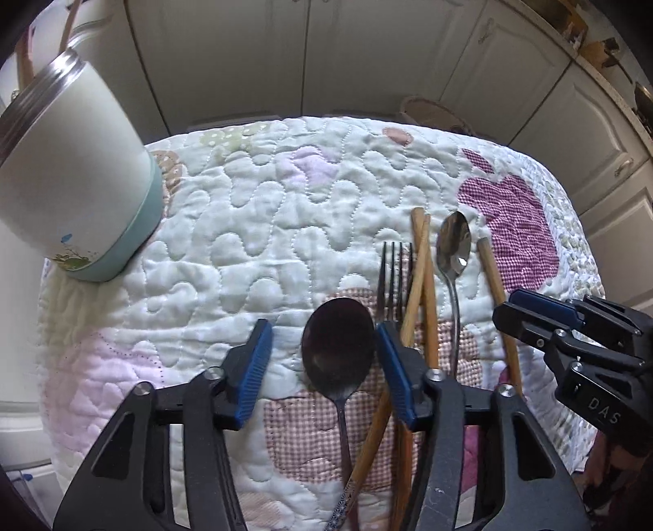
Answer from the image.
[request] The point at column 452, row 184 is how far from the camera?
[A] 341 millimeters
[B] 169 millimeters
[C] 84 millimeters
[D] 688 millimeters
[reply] B
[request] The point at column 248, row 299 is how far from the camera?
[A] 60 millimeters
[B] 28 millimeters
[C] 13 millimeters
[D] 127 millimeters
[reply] D
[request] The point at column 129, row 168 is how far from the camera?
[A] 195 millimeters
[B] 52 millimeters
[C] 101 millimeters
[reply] C
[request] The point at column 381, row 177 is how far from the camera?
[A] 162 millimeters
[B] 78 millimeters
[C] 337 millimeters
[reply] A
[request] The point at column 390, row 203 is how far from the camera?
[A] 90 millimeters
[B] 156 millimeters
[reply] B
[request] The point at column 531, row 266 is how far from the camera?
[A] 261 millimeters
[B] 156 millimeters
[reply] B
